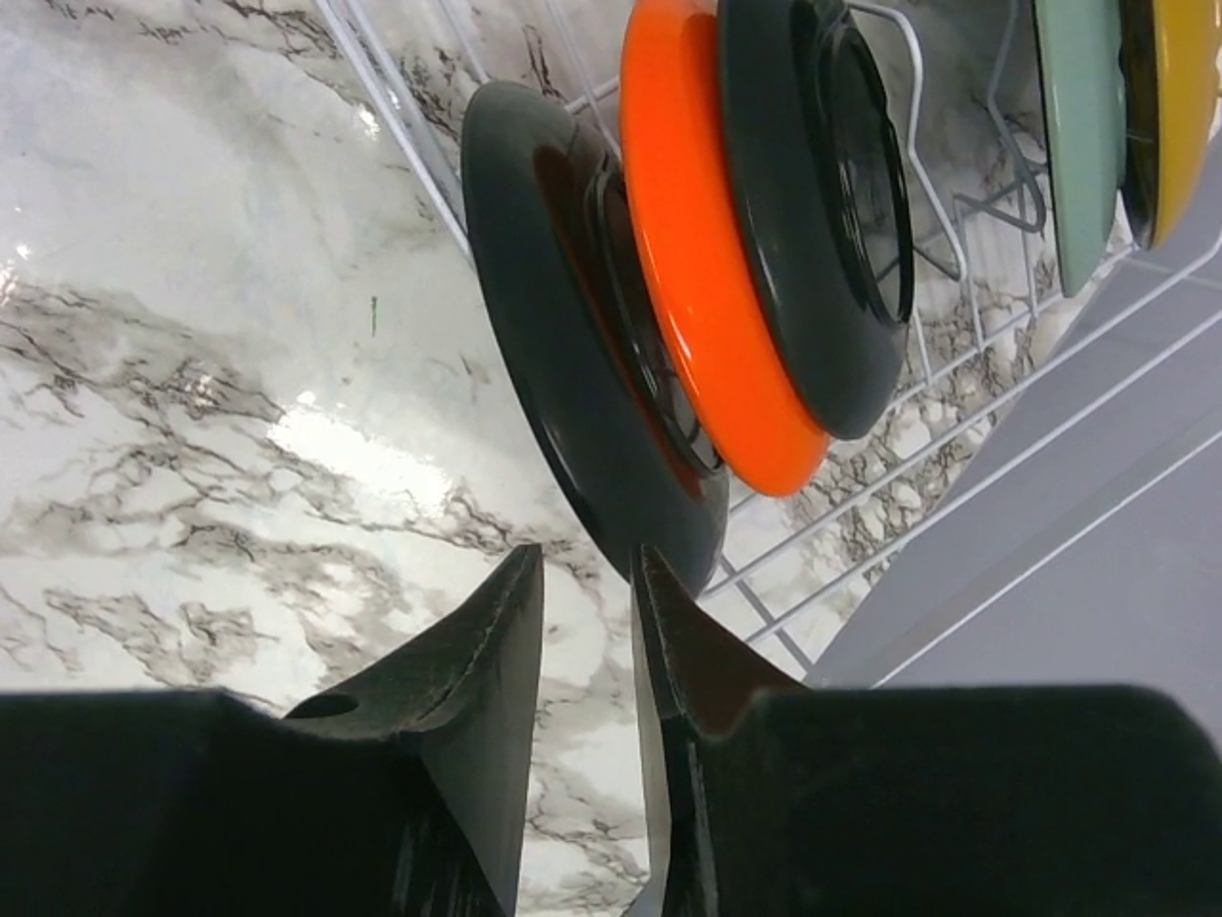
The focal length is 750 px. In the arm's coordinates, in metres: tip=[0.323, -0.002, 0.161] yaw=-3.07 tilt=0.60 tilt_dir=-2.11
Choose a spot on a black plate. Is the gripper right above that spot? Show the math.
Black plate: pixel (638, 472)
Spot straight below the gripper: (451, 374)
Gap right in the image ≈ 0.021 m
Gap up in the image ≈ 0.008 m (as if seen from straight overhead; perspective puts the point's pixel below the landing spot)
Image right, in the arm's axes = (cos(yaw), sin(yaw)) = (cos(-3.07), sin(-3.07)) = (-0.997, -0.072)
Image up, in the arm's axes = (-sin(yaw), cos(yaw)) = (0.072, -0.997)
Move = gap right × image right + gap up × image up = 0.021 × (-0.997, -0.072) + 0.008 × (0.072, -0.997) = (-0.020, -0.009) m
Target = tip + move = (0.323, -0.002) + (-0.020, -0.009) = (0.303, -0.011) m
Length of the move = √((-0.020)² + (-0.009)²) = 0.022 m
Lined up (within 0.02 m)? 0.022 ≥ 0.02, so no
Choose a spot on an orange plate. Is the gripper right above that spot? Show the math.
Orange plate: pixel (757, 421)
Spot straight below the gripper: (451, 374)
Gap right in the image ≈ 0.058 m
Gap up in the image ≈ 0.012 m (as if seen from straight overhead; perspective puts the point's pixel below the landing spot)
Image right, in the arm's axes = (cos(yaw), sin(yaw)) = (cos(-3.07), sin(-3.07)) = (-0.997, -0.072)
Image up, in the arm's axes = (-sin(yaw), cos(yaw)) = (0.072, -0.997)
Move = gap right × image right + gap up × image up = 0.058 × (-0.997, -0.072) + 0.012 × (0.072, -0.997) = (-0.057, -0.016) m
Target = tip + move = (0.323, -0.002) + (-0.057, -0.016) = (0.266, -0.018) m
Length of the move = √((-0.057)² + (-0.016)²) = 0.059 m
Lined up (within 0.02 m)? 0.059 ≥ 0.02, so no
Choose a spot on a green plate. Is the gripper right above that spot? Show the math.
Green plate: pixel (1075, 29)
Spot straight below the gripper: (451, 374)
Gap right in the image ≈ 0.141 m
Gap up in the image ≈ 0.103 m
Image right, in the arm's axes = (cos(yaw), sin(yaw)) = (cos(-3.07), sin(-3.07)) = (-0.997, -0.072)
Image up, in the arm's axes = (-sin(yaw), cos(yaw)) = (0.072, -0.997)
Move = gap right × image right + gap up × image up = 0.141 × (-0.997, -0.072) + 0.103 × (0.072, -0.997) = (-0.133, -0.113) m
Target = tip + move = (0.323, -0.002) + (-0.133, -0.113) = (0.190, -0.115) m
Length of the move = √((-0.133)² + (-0.113)²) = 0.175 m
Lined up (within 0.02 m)? 0.175 ≥ 0.02, so no
